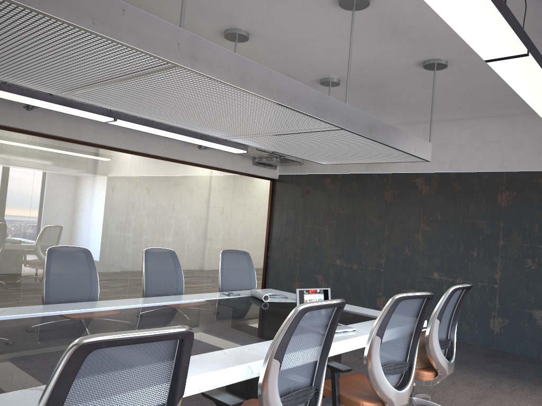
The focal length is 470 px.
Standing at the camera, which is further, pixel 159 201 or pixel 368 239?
pixel 368 239

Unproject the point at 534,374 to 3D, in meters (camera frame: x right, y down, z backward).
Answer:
(3.10, 2.02, -5.53)

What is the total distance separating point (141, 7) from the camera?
4.22 meters

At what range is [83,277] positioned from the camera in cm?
408

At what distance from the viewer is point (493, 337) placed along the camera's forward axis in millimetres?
6672

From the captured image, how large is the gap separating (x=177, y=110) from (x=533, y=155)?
5273 mm

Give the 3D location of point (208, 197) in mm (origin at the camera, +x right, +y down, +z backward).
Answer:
(-1118, -90, -8370)

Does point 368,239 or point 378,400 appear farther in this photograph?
point 368,239

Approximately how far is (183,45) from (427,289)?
240 inches

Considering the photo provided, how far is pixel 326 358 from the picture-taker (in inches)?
96.7

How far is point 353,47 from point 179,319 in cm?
314

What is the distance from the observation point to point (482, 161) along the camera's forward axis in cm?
698

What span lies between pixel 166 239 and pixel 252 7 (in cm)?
461

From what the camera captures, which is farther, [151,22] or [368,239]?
[368,239]

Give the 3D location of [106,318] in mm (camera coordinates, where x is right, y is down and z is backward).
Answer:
(-1153, 811, -3293)

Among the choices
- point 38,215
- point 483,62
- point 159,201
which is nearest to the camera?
point 483,62

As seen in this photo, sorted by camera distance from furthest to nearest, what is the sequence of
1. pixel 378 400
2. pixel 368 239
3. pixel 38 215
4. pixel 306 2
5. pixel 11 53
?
pixel 368 239 → pixel 38 215 → pixel 306 2 → pixel 378 400 → pixel 11 53

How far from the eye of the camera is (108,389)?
4.77 feet

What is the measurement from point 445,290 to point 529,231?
148 centimetres

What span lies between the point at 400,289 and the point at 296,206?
2615 mm

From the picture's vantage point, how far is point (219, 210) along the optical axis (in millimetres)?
8589

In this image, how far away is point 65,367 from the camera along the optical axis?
1.28 meters

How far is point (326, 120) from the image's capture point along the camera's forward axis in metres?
3.48
